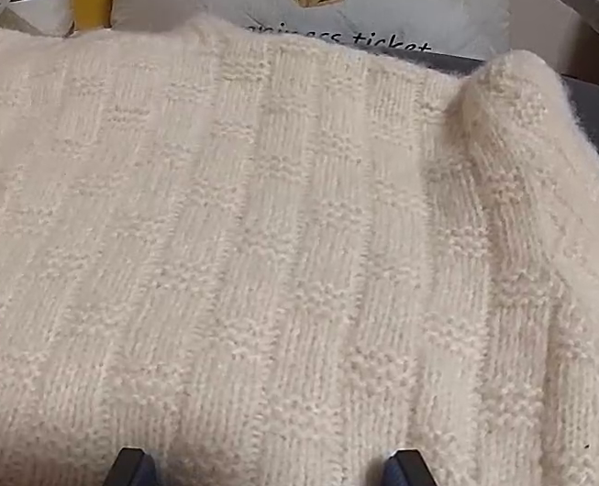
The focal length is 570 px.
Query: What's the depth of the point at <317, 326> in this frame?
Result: 13.8 centimeters
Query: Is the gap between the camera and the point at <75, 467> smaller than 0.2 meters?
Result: yep
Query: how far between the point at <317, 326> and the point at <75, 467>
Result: 6.7 centimeters
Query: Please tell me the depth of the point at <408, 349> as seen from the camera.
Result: 13.6 centimeters
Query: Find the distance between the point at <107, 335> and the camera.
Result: 13.2 centimeters
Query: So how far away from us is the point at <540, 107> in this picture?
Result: 19.5 centimeters
